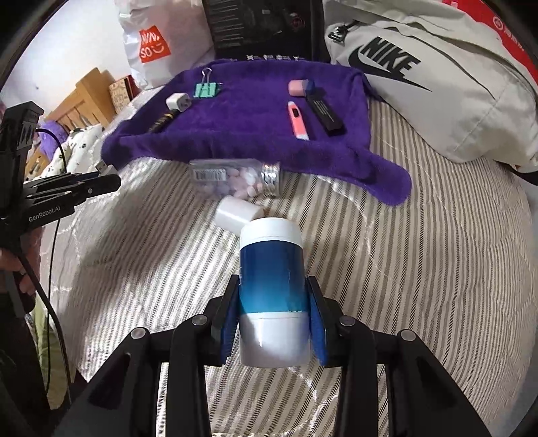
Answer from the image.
### Under the convention that brightness falls off with distance from the lens in a depth image, which object shows up more dimly, the bottle @ (272,286) or the tape roll?
the tape roll

### If paint floods the photo upward from the bottom, does the bottle @ (272,286) stay clear of it longer than the tape roll?
no

